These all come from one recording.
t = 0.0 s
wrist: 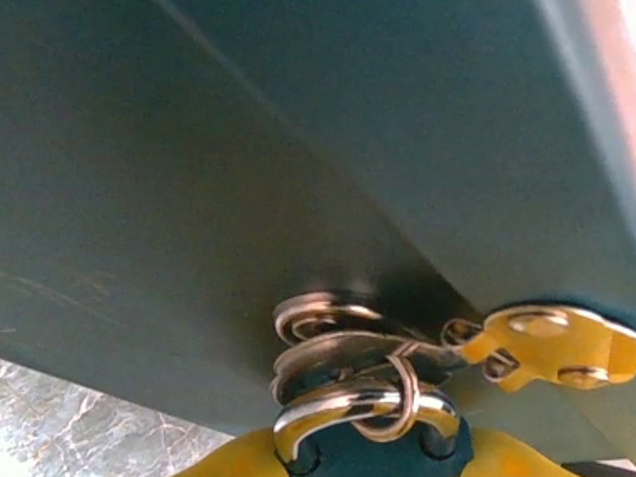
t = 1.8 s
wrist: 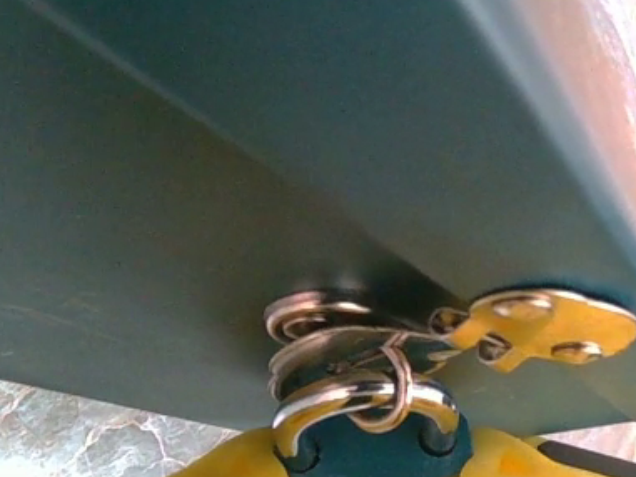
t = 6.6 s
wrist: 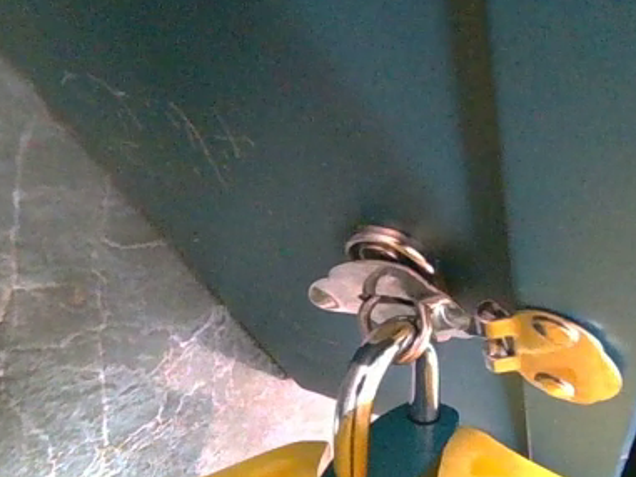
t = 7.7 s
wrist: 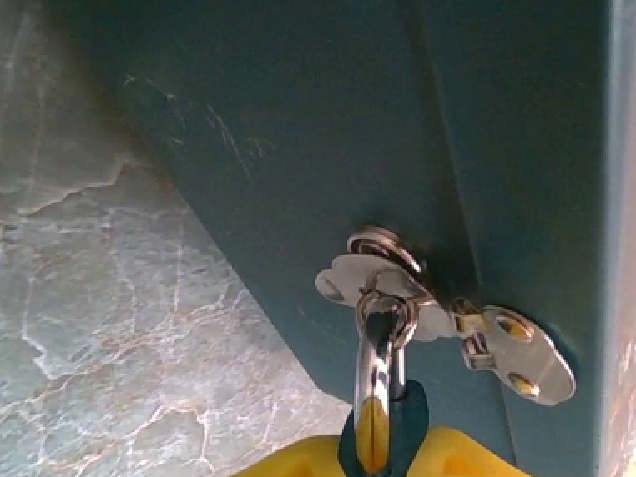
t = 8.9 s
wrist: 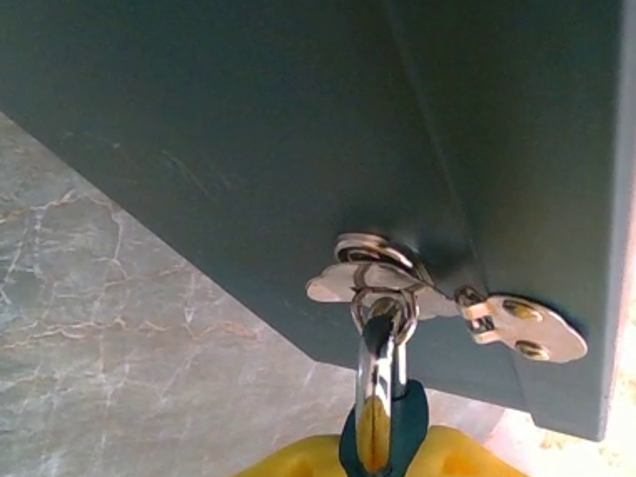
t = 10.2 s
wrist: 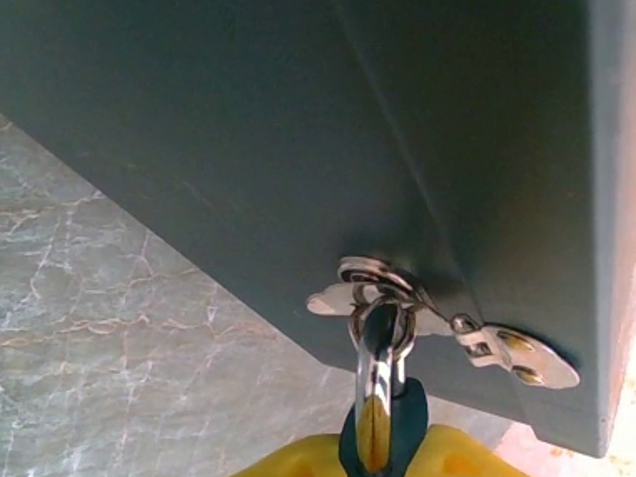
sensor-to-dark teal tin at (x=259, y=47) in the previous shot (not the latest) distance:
2.4 inches
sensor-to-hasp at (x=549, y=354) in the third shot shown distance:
3.0 inches
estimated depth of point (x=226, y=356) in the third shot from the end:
6.2 inches
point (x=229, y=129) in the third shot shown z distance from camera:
2.9 inches
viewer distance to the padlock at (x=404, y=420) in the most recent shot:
3.3 inches
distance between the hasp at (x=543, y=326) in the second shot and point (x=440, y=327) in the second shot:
0.5 inches
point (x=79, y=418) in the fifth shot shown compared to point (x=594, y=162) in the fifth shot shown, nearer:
point (x=594, y=162) in the fifth shot shown
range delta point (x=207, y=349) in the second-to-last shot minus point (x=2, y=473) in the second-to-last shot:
1.5 inches
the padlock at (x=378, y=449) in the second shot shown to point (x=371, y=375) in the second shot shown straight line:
0.5 inches
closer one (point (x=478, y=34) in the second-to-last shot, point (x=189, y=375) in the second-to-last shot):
point (x=478, y=34) in the second-to-last shot
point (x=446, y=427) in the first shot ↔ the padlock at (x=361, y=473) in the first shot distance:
0.5 inches
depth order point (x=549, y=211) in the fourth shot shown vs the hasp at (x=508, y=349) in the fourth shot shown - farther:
the hasp at (x=508, y=349) in the fourth shot shown
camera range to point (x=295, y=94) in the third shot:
2.5 inches
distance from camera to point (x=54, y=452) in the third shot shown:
4.0 inches
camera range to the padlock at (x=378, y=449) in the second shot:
3.2 inches
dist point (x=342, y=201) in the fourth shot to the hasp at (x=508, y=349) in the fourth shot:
1.2 inches
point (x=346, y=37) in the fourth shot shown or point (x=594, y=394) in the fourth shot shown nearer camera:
point (x=346, y=37) in the fourth shot shown
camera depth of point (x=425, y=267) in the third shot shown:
3.1 inches
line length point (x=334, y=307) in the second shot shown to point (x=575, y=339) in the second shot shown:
1.1 inches
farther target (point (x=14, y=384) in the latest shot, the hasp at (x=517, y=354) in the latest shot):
point (x=14, y=384) in the latest shot
